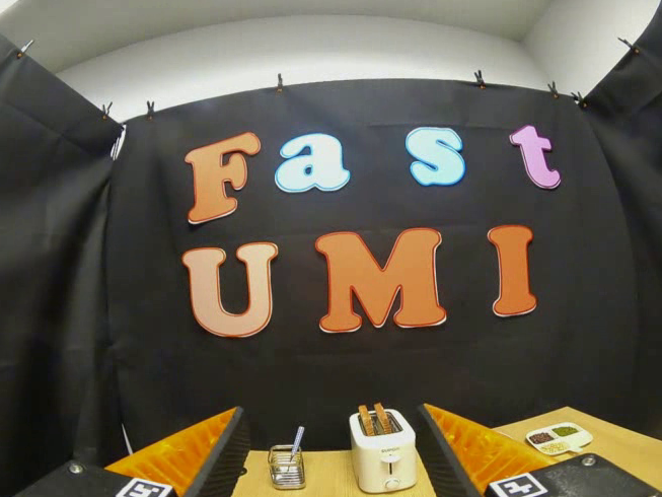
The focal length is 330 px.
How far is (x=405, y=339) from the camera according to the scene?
81.4 centimetres

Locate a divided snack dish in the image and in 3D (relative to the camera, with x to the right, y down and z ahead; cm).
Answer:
(559,440), at (54.6, 50.7, 51.4)

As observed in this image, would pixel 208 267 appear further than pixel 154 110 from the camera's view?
No

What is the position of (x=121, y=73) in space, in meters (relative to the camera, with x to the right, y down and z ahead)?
(-1.152, -1.147, 1.315)

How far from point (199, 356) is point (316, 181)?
25.68 inches

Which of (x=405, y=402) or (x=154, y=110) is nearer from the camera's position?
(x=405, y=402)

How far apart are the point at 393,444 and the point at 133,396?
0.753 meters

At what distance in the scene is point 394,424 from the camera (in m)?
0.566

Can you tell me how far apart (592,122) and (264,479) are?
1922 millimetres

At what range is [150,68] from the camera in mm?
1312

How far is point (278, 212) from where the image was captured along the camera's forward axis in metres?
0.917

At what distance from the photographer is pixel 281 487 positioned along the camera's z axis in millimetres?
485

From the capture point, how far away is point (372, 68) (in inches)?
49.33

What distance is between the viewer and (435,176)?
0.939 metres

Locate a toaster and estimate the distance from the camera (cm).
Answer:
[382, 453], 47.1 cm

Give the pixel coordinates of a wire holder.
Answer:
(286, 469)

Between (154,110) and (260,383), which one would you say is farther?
(154,110)

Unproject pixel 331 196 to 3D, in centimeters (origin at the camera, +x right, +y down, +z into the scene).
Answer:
(0.0, -16.9, 92.5)

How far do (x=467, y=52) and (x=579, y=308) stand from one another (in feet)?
4.848

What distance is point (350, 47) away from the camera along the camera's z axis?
130.4 centimetres
